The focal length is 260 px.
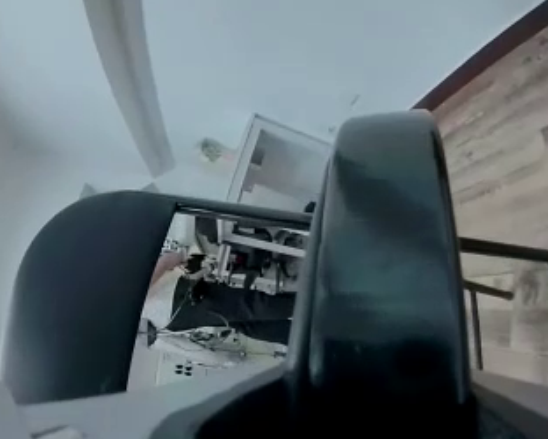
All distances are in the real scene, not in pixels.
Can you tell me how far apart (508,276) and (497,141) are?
447mm

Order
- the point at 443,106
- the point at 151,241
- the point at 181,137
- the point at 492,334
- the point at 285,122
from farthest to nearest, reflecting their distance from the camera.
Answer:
the point at 181,137 > the point at 285,122 > the point at 443,106 > the point at 492,334 > the point at 151,241

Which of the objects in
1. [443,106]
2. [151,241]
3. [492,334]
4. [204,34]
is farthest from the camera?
[204,34]

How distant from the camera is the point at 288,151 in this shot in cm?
177.8

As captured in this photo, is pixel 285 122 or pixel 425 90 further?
pixel 285 122

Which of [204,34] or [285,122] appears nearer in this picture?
[204,34]

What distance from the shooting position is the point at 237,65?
1194 millimetres

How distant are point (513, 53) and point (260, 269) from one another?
2.630 metres

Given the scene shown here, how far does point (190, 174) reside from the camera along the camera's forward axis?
2517mm

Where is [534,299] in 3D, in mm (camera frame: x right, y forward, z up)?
(583, 399, -189)

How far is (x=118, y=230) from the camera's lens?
0.971 ft

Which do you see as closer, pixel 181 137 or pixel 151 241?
pixel 151 241

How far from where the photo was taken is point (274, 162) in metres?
1.974

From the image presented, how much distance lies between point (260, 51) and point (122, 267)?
3.625 ft

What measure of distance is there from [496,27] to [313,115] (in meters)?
0.949

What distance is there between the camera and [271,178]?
2252 mm

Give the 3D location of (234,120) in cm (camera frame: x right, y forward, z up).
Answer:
(-25.3, 161.6, 58.9)

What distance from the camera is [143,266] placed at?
0.286 metres

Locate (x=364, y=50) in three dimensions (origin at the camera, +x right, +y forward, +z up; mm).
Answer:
(309, 904, 671)

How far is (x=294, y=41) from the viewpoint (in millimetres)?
976

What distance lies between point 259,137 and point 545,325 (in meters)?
1.521

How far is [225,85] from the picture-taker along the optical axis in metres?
1.344

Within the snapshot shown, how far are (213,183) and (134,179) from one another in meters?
0.718
